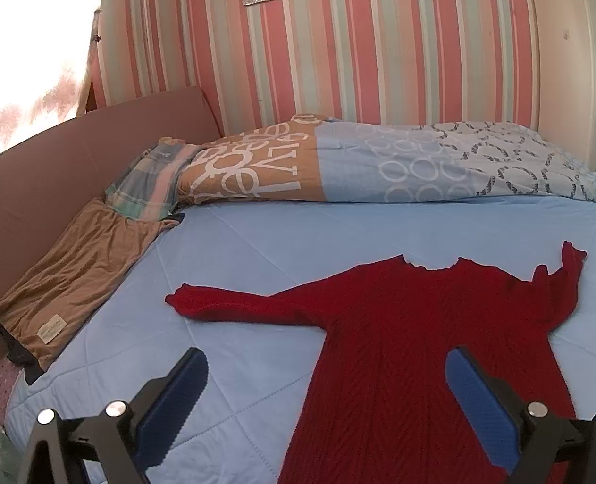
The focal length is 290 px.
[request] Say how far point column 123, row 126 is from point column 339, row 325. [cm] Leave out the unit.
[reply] 131.7
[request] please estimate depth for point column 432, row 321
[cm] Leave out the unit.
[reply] 44.4
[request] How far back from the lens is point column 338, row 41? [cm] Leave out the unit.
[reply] 144.8
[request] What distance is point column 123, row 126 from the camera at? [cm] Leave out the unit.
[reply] 112.8
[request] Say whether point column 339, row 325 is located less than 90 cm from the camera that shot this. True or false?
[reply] True.
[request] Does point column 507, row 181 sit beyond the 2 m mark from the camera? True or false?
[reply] False.
